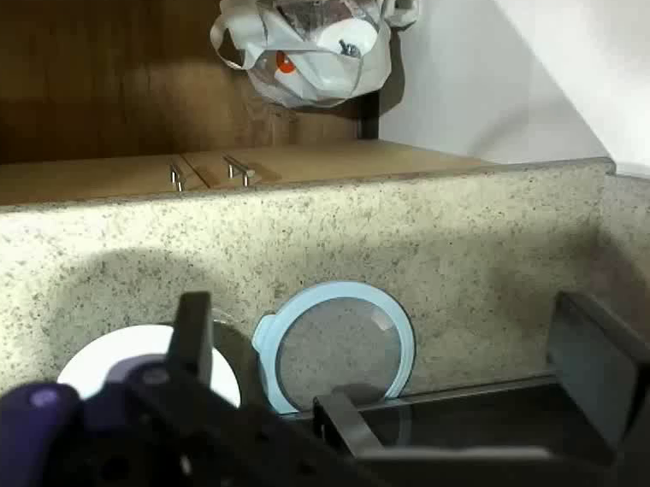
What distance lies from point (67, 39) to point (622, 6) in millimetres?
1014

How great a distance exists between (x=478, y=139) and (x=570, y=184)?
0.240 meters

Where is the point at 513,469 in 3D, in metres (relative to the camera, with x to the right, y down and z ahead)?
(0.028, 0.034, 0.097)

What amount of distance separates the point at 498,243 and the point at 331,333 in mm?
251

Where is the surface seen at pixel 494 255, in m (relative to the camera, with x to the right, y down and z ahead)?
(0.222, 0.016, 0.856)

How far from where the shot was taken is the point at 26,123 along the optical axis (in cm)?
127.5

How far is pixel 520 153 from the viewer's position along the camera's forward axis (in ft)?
3.236

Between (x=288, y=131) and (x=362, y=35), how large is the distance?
1.358 feet

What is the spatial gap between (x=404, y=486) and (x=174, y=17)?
1.371m

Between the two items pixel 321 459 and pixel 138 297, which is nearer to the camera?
pixel 321 459

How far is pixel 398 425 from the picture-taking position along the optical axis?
0.792 meters

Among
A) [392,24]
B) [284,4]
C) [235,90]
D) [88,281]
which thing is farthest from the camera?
[235,90]

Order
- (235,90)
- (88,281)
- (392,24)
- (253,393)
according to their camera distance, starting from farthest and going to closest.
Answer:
(235,90), (392,24), (253,393), (88,281)

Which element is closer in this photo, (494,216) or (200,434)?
(200,434)

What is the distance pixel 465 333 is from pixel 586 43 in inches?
16.13

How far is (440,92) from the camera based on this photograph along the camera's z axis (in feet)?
3.830

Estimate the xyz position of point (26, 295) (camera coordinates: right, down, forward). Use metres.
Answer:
(-0.341, 0.059, 0.690)

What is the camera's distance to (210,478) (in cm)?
9.1

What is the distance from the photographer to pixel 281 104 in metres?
1.307

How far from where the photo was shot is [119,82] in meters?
1.312

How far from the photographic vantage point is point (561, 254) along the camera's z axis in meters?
0.886

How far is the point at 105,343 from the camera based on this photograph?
63.5 centimetres
